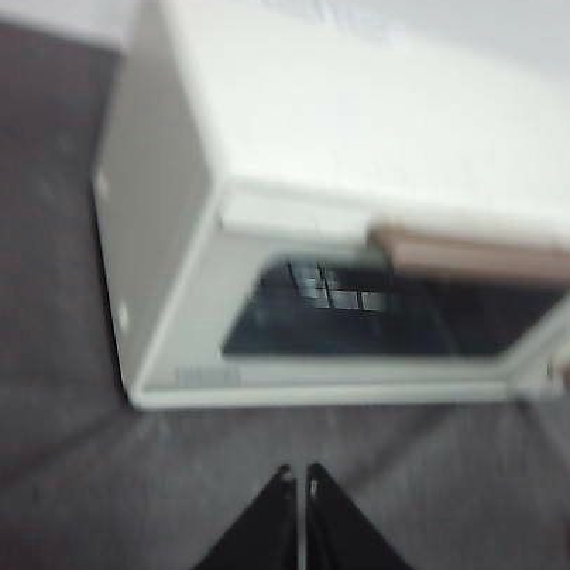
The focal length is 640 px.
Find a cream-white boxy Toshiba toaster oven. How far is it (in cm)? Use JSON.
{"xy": [356, 210], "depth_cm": 29.1}
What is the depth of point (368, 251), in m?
0.316
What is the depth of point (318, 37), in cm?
37.6
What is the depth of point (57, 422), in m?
0.378
